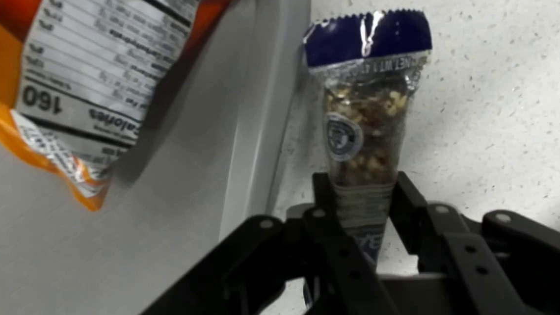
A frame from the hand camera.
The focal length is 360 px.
**Question:** distance camera the grey tray located at (267, 107)
(in centimetres) Leave out the unit.
**Answer:** 15.5

**Question:** How far into the scene is the point at (372, 24), counting from the camera? (in centimetres) Leave out the unit.
**Answer:** 11.4

**Question:** Distance of the snack bar located at (364, 137) from the lens? (in centimetres) Leave out the unit.
**Answer:** 13.3

**Question:** The point at (87, 258) or the point at (118, 154), farther from camera?
**Answer:** point at (87, 258)

**Question:** Which of these two is further from the camera: the point at (467, 267), the point at (391, 158)?
**Answer:** point at (391, 158)

**Question:** In three-dimensional space, how far apart are the snack bar located at (364, 137) and the grey tray located at (267, 107)? (in centimetres) Leave out the unit.
**Answer:** 4.5

**Question:** How far from the camera would you say the point at (201, 95) is? (in centimetres) Leave out the unit.
**Answer:** 16.2

**Question:** Checking: how far is the point at (92, 5) from my camera right now? (in centimetres) Leave out the unit.
**Answer:** 10.9

